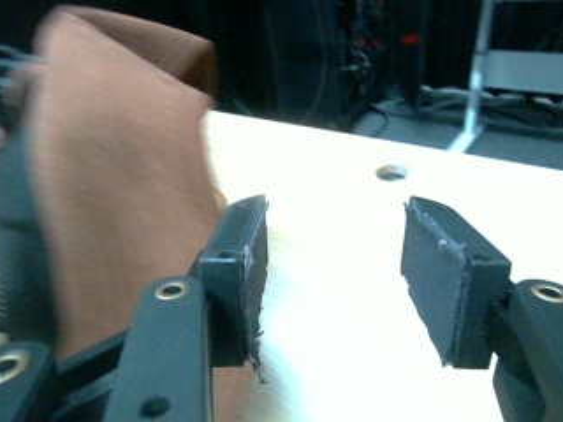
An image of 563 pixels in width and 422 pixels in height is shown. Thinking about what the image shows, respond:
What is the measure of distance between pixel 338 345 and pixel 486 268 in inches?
11.53

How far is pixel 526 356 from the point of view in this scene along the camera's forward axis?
5.9 centimetres

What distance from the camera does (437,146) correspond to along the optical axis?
5.599ft

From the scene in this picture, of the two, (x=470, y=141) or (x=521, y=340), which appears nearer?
(x=521, y=340)

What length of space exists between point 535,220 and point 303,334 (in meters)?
0.294

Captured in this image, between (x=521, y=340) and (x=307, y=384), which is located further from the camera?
(x=307, y=384)

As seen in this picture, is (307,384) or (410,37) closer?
(307,384)

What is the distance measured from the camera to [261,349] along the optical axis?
35.0 cm

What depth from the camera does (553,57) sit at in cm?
139.2

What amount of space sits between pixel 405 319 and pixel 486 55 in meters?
1.544

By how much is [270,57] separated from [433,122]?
881 mm

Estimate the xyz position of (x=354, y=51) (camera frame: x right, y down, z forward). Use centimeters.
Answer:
(36.2, -78.6, 186.9)

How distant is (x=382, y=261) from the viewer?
411mm

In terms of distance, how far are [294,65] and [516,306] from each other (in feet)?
5.931

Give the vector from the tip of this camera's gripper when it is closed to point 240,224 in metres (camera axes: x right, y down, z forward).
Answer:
(-0.023, -0.004, -0.028)

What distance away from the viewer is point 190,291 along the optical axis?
0.068 metres

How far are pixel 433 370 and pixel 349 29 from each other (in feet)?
6.009

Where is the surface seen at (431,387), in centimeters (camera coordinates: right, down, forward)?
(11.8, 13.9, 29.4)

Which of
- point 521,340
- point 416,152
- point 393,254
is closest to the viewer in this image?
point 521,340

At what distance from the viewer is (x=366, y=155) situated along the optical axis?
0.592 m

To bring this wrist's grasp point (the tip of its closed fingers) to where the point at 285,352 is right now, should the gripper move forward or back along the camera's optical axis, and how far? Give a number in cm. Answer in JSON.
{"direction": "forward", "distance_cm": 23.1}

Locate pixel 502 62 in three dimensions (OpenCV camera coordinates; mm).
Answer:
(894, -603, 1499)

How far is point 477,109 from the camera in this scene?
5.322ft

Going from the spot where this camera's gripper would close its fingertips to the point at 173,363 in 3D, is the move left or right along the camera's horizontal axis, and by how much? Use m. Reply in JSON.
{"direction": "left", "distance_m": 0.028}

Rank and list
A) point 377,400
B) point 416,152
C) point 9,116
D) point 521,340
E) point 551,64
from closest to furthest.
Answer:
point 521,340, point 9,116, point 377,400, point 416,152, point 551,64

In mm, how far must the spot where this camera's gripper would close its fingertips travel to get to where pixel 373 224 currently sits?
362

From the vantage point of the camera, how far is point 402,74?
1887 mm
